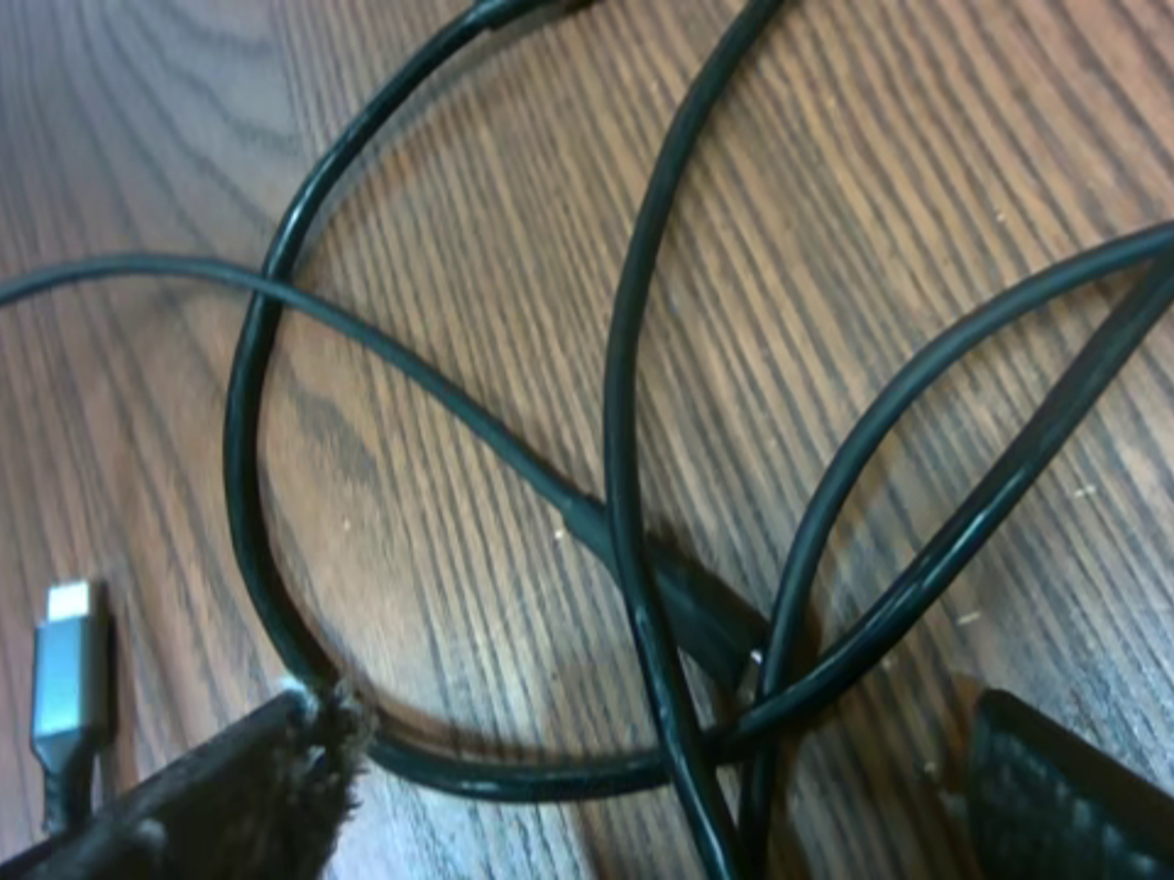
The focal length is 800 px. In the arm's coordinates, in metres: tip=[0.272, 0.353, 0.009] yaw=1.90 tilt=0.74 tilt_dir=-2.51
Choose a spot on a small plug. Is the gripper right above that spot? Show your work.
Small plug: pixel (72, 700)
Where the gripper would land: (681, 724)
Offset right in the picture ~ -0.112 m
Offset up in the picture ~ -0.001 m
Picture right, in the arm's axes = (cos(yaw), sin(yaw)) = (cos(1.90), sin(1.90)) = (-0.323, 0.946)
Picture up, in the arm's axes = (-sin(yaw), cos(yaw)) = (-0.946, -0.323)
Move = offset right * picture right + offset up * picture up = -0.112 * (-0.323, 0.946) + (-0.001) * (-0.946, -0.323) = (0.037, -0.106) m
Target = tip + move = (0.272, 0.353) + (0.037, -0.106) = (0.309, 0.247) m
Distance to move = sqrt(0.037**2 + (-0.106)**2) = 0.112 m
Lined up (within 0.02 m)? 0.112 >= 0.02, so no
